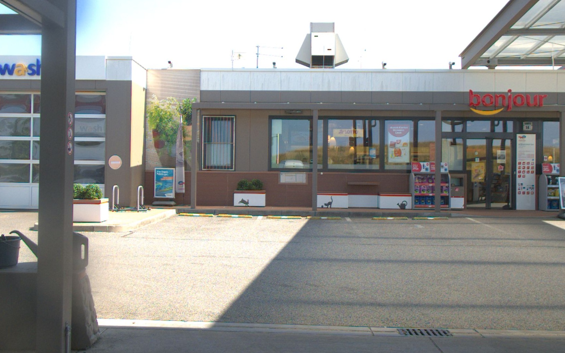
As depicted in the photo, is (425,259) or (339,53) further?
(339,53)

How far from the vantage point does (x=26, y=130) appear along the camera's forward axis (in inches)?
822

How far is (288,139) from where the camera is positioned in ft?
75.1

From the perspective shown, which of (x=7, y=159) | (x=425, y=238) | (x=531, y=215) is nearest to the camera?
(x=425, y=238)

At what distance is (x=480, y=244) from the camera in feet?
37.5

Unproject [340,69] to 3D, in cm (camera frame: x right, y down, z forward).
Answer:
(189, -337, 1857)

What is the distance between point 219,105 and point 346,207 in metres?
5.06

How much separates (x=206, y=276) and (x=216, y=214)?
8.90 metres

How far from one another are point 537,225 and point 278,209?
705 centimetres

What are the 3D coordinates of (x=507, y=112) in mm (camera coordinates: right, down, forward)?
(7317, -1974, 18519)

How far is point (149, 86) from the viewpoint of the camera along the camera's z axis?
61.3 feet

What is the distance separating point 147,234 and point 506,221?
9.40m

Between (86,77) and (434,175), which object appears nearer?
(86,77)

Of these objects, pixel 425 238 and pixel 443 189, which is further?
pixel 443 189

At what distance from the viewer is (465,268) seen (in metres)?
8.74

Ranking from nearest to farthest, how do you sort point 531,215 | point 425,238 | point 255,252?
point 255,252 < point 425,238 < point 531,215

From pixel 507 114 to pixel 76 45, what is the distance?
1681 cm

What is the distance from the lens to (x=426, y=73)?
18584 millimetres

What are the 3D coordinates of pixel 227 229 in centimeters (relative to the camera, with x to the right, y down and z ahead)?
(-129, 118, 1326)

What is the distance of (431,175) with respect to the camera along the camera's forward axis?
723 inches

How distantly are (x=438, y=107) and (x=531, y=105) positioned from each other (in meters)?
2.70

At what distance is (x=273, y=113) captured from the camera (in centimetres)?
1867

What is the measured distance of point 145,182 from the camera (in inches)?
732
